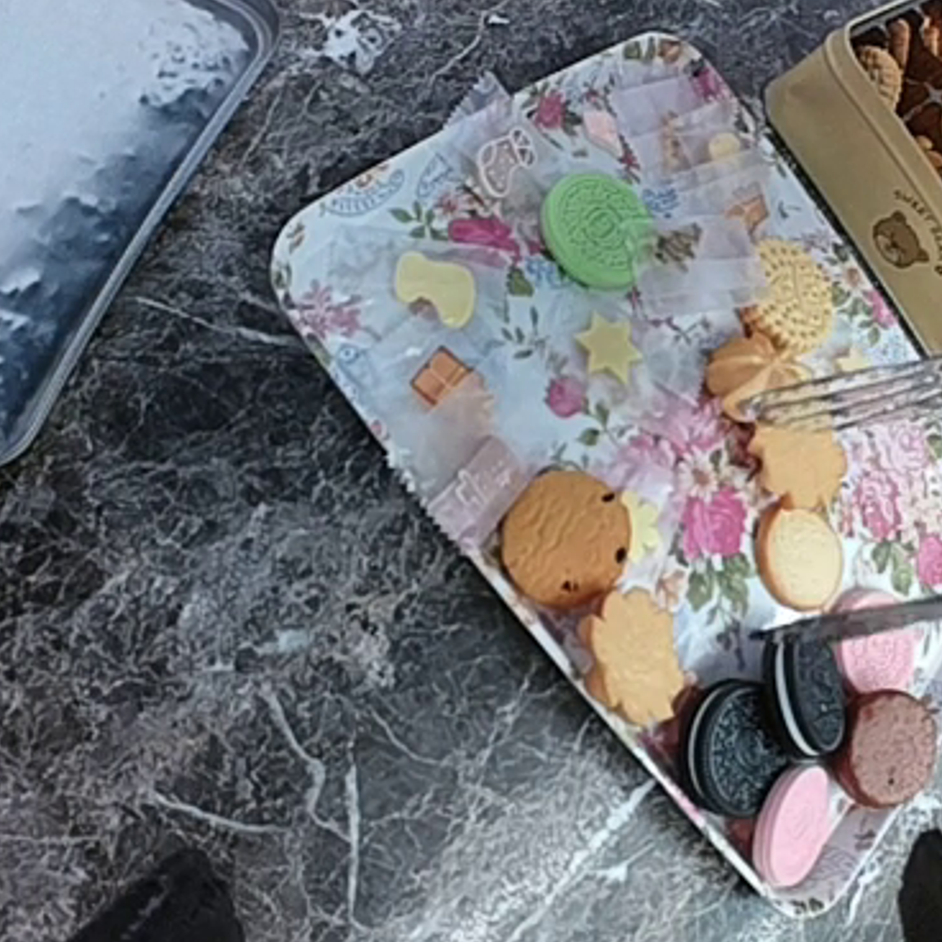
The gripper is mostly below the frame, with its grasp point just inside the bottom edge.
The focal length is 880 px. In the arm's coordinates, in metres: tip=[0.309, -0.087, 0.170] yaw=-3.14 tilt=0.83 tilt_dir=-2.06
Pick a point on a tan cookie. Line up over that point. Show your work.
Tan cookie: pixel (566, 531)
Spot straight below the gripper: (310, 774)
Offset right in the picture ≈ 0.074 m
Offset up in the picture ≈ 0.074 m
Picture right, in the arm's axes = (cos(yaw), sin(yaw)) = (cos(-3.14), sin(-3.14)) = (-1.000, -0.002)
Picture up, in the arm's axes = (-sin(yaw), cos(yaw)) = (0.002, -1.000)
Move = offset right · picture right + offset up · picture up = 0.074 · (-1.000, -0.002) + 0.074 · (0.002, -1.000) = (-0.074, -0.074) m
New position = tip + move = (0.309, -0.087) + (-0.074, -0.074) = (0.235, -0.161) m
Distance to move = √((-0.074)² + (-0.074)²) = 0.105 m
Lined up before moving (within 0.02 m)? 0.105 ≥ 0.02, so no
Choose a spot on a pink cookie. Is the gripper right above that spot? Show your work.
Pink cookie: pixel (794, 825)
Spot straight below the gripper: (310, 774)
Offset right in the picture ≈ 0.157 m
Offset up in the picture ≈ -0.024 m
Picture right, in the arm's axes = (cos(yaw), sin(yaw)) = (cos(-3.14), sin(-3.14)) = (-1.000, -0.002)
Picture up, in the arm's axes = (-sin(yaw), cos(yaw)) = (0.002, -1.000)
Move = offset right · picture right + offset up · picture up = 0.157 · (-1.000, -0.002) + (-0.024) · (0.002, -1.000) = (-0.157, 0.024) m
New position = tip + move = (0.309, -0.087) + (-0.157, 0.024) = (0.152, -0.063) m
Distance to move = √((-0.157)² + 0.024²) = 0.159 m
Lined up (within 0.02 m)? 0.159 ≥ 0.02, so no
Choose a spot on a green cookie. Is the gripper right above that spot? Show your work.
Green cookie: pixel (595, 218)
Spot straight below the gripper: (310, 774)
Offset right in the picture ≈ 0.084 m
Offset up in the picture ≈ 0.183 m
Picture right, in the arm's axes = (cos(yaw), sin(yaw)) = (cos(-3.14), sin(-3.14)) = (-1.000, -0.002)
Picture up, in the arm's axes = (-sin(yaw), cos(yaw)) = (0.002, -1.000)
Move = offset right · picture right + offset up · picture up = 0.084 · (-1.000, -0.002) + 0.183 · (0.002, -1.000) = (-0.084, -0.183) m
New position = tip + move = (0.309, -0.087) + (-0.084, -0.183) = (0.225, -0.270) m
Distance to move = √((-0.084)² + (-0.183)²) = 0.201 m
Lined up (within 0.02 m)? 0.201 ≥ 0.02, so no
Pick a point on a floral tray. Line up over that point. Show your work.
Floral tray: pixel (654, 431)
Spot straight below the gripper: (310, 774)
Offset right in the picture ≈ 0.110 m
Offset up in the picture ≈ 0.112 m
Picture right, in the arm's axes = (cos(yaw), sin(yaw)) = (cos(-3.14), sin(-3.14)) = (-1.000, -0.002)
Picture up, in the arm's axes = (-sin(yaw), cos(yaw)) = (0.002, -1.000)
Move = offset right · picture right + offset up · picture up = 0.110 · (-1.000, -0.002) + 0.112 · (0.002, -1.000) = (-0.110, -0.112) m
New position = tip + move = (0.309, -0.087) + (-0.110, -0.112) = (0.199, -0.199) m
Distance to move = √((-0.110)² + (-0.112)²) = 0.157 m
Lined up before moving (within 0.02 m)? 0.157 ≥ 0.02, so no
